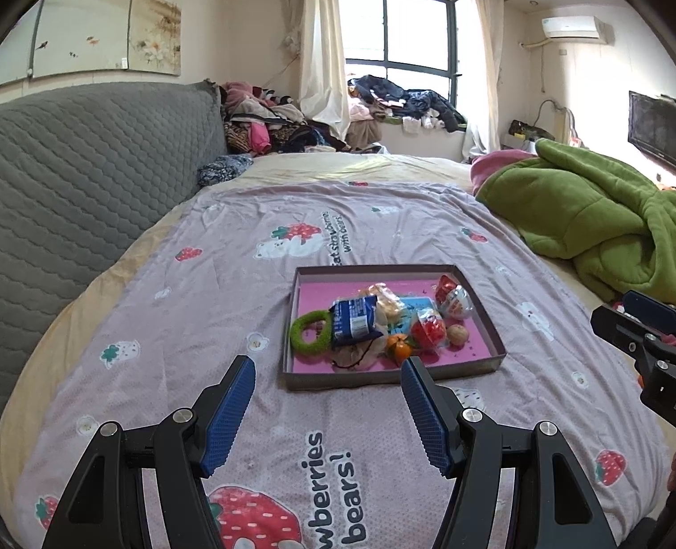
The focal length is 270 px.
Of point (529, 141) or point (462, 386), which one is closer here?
point (462, 386)

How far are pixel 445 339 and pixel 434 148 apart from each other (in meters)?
2.799

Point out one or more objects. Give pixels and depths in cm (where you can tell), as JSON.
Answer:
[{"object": "blue snack bag", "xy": [355, 319], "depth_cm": 34.0}, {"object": "red packet", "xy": [429, 328], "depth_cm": 33.6}, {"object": "pink floor", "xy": [316, 290], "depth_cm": 47.0}, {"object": "walnut", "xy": [458, 335], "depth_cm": 35.3}, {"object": "green blanket", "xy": [592, 215]}, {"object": "grey quilted headboard", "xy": [68, 171]}]

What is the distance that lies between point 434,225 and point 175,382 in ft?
2.163

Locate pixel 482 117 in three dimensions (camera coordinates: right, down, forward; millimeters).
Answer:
(1492, -1634, 2209)

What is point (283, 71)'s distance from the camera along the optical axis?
79.33 inches

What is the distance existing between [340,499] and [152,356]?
1.054 ft

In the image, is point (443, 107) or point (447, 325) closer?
point (447, 325)

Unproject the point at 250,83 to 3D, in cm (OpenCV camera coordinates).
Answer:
(-80.3, -182.0, 204.0)

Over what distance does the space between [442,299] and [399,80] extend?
335.8 cm

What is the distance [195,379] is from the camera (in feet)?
0.994

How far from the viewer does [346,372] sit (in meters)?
0.328

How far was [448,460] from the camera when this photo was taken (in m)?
0.059

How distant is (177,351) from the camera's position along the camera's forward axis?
0.340 m

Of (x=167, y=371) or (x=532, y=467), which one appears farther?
(x=167, y=371)

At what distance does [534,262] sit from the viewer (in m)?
0.515

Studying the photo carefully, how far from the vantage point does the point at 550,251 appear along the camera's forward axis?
1.886 feet

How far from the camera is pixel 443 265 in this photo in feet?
1.604
